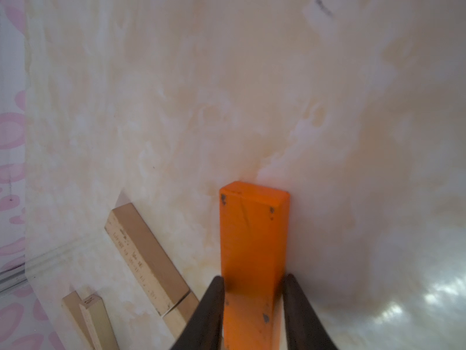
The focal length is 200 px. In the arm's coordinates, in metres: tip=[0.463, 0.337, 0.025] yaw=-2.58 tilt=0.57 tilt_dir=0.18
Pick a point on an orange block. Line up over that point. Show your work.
Orange block: at (254, 239)
Going straight down, the gripper lands at: (252, 287)
Offset right in the image ≈ 0.005 m
Offset up in the image ≈ 0.029 m
Image right, in the arm's axes = (cos(yaw), sin(yaw)) = (cos(-2.58), sin(-2.58)) = (-0.846, -0.533)
Image up, in the arm's axes = (-sin(yaw), cos(yaw)) = (0.533, -0.846)
Move = offset right × image right + offset up × image up = 0.005 × (-0.846, -0.533) + 0.029 × (0.533, -0.846) = (0.011, -0.027) m
Goal = tip + move = (0.463, 0.337) + (0.011, -0.027) = (0.474, 0.310) m
Distance to move = √(0.011² + (-0.027)²) = 0.029 m
Lined up to begin with (within 0.02 m)? 0.029 ≥ 0.02, so no
